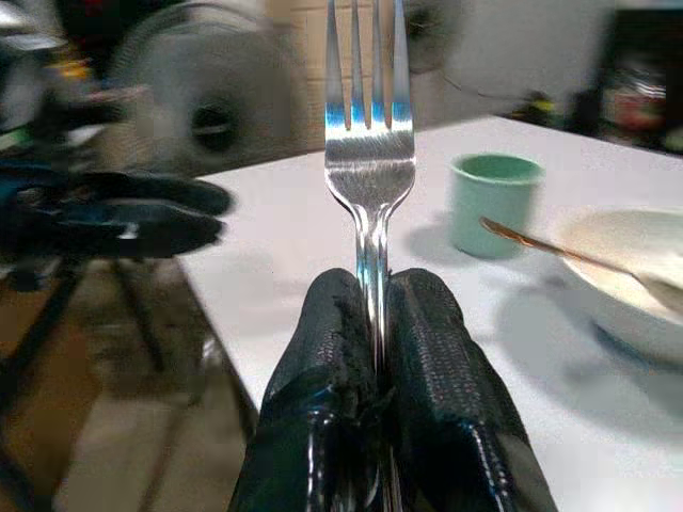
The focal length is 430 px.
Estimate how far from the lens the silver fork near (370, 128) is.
0.12 meters
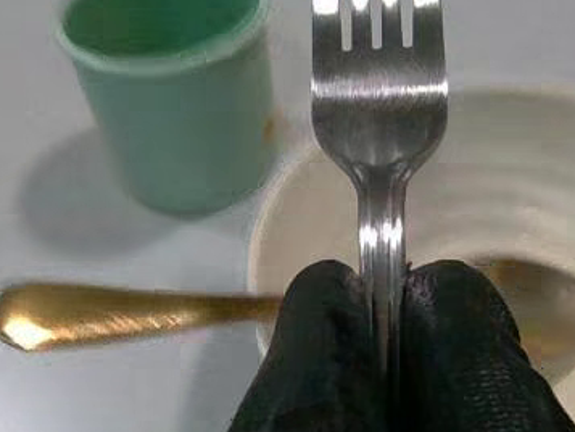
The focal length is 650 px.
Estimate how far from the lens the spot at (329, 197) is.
0.22 meters
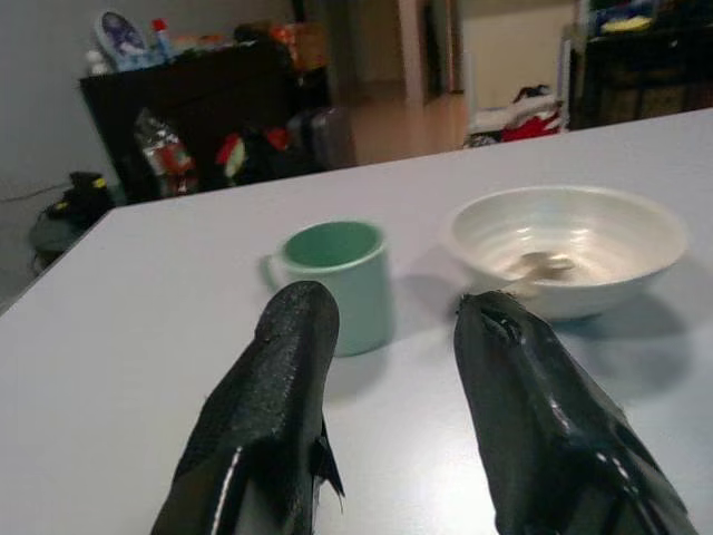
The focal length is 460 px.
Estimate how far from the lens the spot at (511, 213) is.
0.40 meters
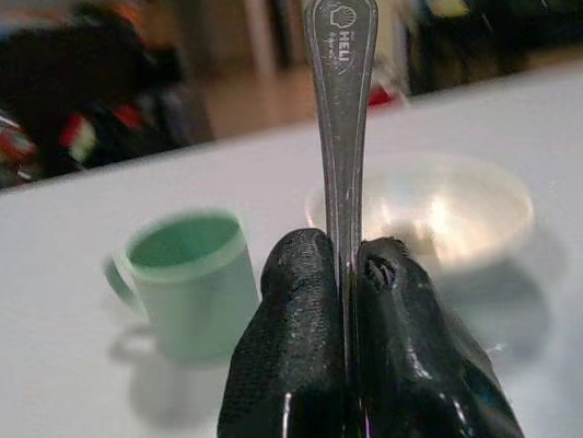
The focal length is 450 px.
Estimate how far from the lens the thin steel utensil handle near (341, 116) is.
0.10 meters
